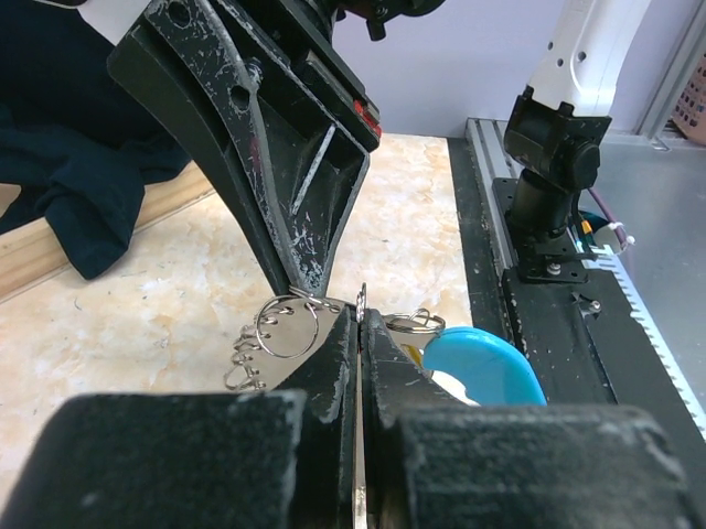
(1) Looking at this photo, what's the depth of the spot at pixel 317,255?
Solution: The camera is 0.169 m from the spot at pixel 317,255.
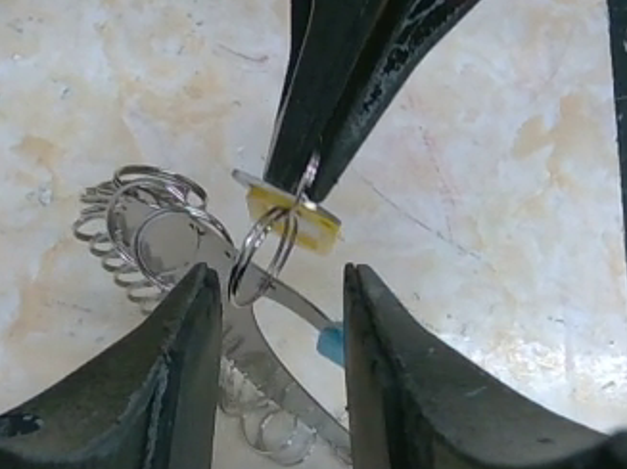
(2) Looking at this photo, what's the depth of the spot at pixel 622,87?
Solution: The camera is 0.402 m from the spot at pixel 622,87.
